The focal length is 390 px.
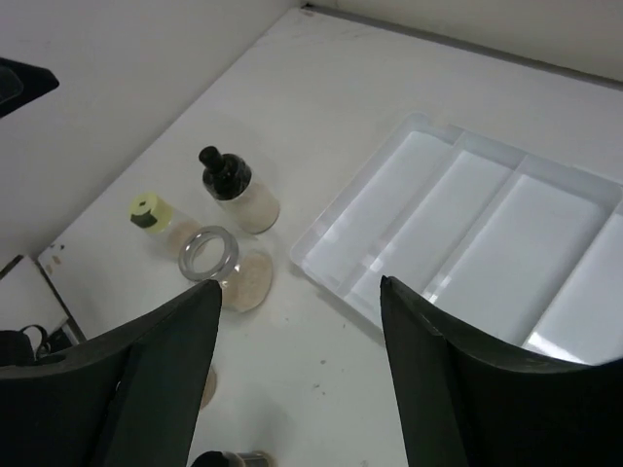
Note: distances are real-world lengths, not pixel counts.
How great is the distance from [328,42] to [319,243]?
0.413 metres

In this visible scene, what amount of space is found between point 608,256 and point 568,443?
17.26 inches

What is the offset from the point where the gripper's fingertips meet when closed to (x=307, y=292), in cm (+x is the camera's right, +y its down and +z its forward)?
(-0.3, 5.1, 33.2)

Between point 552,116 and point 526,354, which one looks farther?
point 552,116

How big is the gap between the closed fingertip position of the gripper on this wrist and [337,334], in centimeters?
31.1

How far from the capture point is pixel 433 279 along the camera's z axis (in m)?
0.434

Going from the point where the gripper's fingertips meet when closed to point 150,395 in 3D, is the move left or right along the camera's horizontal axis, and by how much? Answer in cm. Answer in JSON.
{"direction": "left", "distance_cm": 3.1}

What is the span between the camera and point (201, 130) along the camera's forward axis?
69.6cm

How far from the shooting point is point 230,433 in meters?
0.431

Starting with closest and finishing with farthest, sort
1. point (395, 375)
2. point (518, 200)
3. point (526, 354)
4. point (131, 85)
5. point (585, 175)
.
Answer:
point (526, 354)
point (395, 375)
point (585, 175)
point (518, 200)
point (131, 85)

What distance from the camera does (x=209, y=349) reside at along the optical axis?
133mm

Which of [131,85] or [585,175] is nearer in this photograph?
[585,175]

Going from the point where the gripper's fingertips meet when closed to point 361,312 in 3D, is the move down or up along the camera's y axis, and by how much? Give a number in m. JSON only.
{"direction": "down", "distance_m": 0.065}

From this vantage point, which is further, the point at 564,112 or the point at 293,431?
the point at 564,112

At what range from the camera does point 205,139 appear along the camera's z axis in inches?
26.77

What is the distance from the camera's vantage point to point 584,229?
1.334 feet

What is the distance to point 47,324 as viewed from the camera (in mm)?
591

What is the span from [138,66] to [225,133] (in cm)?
18.5

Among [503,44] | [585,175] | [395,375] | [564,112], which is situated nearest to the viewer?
[395,375]

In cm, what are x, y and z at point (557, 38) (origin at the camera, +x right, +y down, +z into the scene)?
(32.2, -26.2, 50.2)

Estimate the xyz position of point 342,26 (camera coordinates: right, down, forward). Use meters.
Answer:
(0.053, -0.388, 0.707)

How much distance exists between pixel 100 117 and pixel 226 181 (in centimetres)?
35.2

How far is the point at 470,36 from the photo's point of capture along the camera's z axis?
0.588 m

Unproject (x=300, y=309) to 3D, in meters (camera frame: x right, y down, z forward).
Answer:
(-0.016, 0.090, 0.473)

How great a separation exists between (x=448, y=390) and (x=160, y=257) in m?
0.575

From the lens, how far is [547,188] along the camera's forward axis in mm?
440

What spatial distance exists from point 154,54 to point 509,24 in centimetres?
56.5
